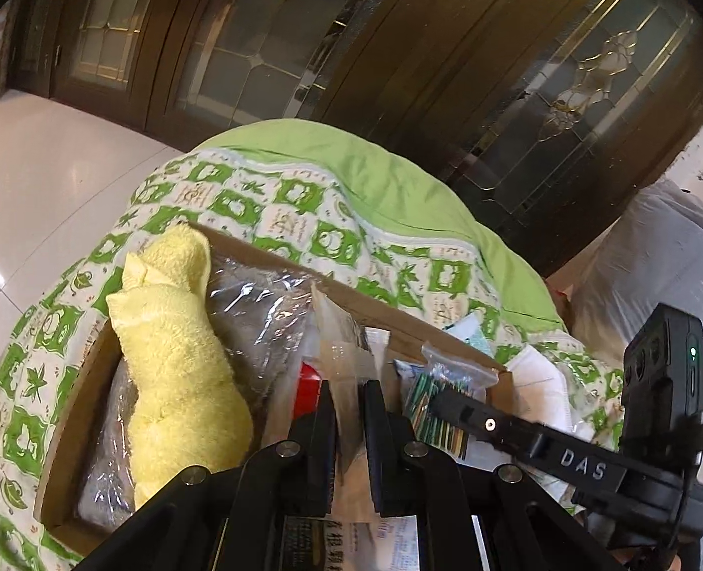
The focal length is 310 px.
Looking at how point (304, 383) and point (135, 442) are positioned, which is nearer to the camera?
point (135, 442)

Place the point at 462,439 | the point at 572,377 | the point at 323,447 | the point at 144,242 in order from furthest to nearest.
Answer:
the point at 572,377 → the point at 144,242 → the point at 462,439 → the point at 323,447

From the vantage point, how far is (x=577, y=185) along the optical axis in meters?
0.77

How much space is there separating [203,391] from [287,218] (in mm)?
194

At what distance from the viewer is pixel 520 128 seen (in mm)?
722

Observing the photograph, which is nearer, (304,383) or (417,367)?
(304,383)

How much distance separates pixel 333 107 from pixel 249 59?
33.1 centimetres

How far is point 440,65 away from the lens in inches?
25.62

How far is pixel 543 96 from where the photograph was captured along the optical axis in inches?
24.82

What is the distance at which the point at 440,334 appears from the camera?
0.772ft

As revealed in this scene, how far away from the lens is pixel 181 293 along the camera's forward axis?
0.380ft

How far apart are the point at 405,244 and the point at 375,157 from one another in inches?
6.48

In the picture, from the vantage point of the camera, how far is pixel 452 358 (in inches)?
9.44

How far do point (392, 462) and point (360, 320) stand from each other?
0.15 metres

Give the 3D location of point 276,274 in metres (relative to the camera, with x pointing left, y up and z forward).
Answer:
(0.048, 0.007, 0.190)

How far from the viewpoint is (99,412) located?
109 mm

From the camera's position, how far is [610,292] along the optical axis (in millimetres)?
374

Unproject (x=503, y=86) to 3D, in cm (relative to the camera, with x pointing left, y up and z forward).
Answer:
(-42.6, 56.9, 65.0)

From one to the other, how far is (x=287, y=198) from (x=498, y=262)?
343mm

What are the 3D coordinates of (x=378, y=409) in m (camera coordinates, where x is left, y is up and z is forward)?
(-0.009, -0.041, 0.095)

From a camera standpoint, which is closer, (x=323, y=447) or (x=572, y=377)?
(x=323, y=447)

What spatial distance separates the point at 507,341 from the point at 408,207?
0.694 feet

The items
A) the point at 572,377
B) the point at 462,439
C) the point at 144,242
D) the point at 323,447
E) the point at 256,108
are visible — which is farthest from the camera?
the point at 256,108
